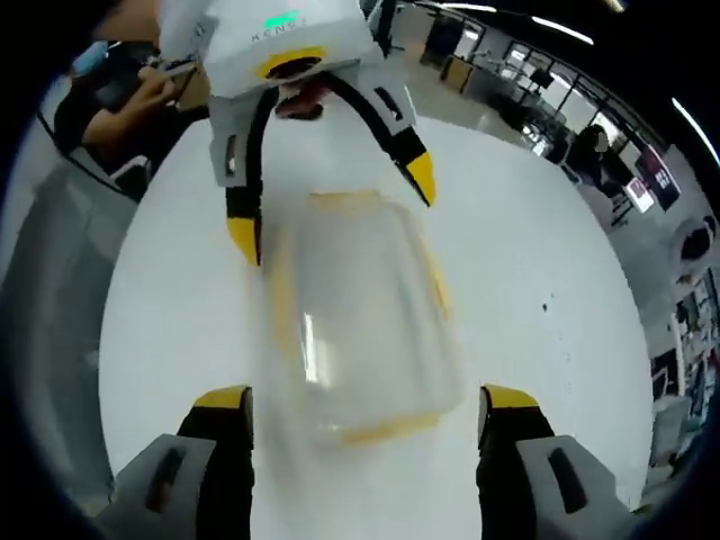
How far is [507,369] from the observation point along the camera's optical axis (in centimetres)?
21.5

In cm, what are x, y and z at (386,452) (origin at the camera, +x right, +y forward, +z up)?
(2.0, 16.2, -15.1)

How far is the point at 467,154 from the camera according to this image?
425 mm

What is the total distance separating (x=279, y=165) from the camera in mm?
304

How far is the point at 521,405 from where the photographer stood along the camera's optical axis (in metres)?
0.072

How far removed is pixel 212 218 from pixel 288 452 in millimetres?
266

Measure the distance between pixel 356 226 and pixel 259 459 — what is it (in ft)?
0.852

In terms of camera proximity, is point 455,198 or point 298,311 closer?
point 298,311

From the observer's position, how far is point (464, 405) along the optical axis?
19.1cm

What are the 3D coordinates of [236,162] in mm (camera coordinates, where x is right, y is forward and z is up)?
(-79, 121, 71)

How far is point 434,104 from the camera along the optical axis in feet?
8.548

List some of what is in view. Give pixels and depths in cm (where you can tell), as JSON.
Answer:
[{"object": "person", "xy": [113, 101]}, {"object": "container", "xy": [360, 326], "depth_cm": 21.6}]

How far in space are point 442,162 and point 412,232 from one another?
20.3cm

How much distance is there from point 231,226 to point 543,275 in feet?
1.350

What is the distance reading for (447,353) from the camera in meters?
0.216

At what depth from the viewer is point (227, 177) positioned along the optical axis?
0.125m

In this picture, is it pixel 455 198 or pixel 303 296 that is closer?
pixel 303 296

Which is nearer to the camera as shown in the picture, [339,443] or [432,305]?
[339,443]
